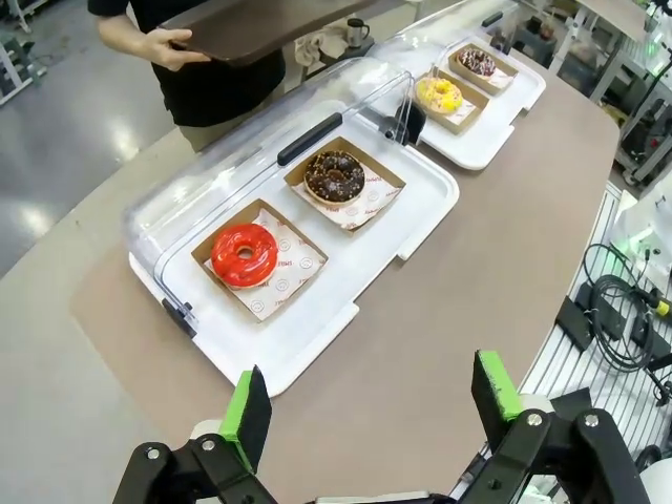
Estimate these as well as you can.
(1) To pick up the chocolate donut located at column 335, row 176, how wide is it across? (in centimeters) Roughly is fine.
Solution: 9cm
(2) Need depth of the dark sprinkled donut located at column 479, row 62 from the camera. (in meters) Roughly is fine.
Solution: 0.75m
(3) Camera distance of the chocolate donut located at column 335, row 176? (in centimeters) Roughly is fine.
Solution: 57cm
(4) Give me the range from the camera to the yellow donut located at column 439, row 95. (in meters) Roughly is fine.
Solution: 0.67m
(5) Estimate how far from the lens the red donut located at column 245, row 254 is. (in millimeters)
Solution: 510mm
